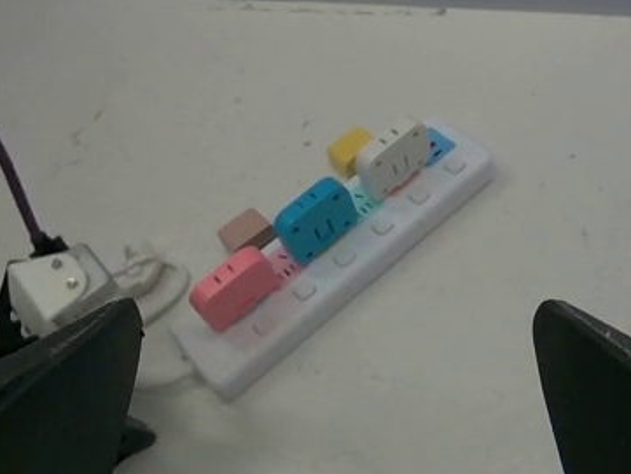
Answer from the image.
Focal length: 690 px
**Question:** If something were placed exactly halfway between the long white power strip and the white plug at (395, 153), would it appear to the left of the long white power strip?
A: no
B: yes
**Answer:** A: no

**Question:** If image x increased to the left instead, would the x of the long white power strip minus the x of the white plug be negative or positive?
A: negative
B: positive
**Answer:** B: positive

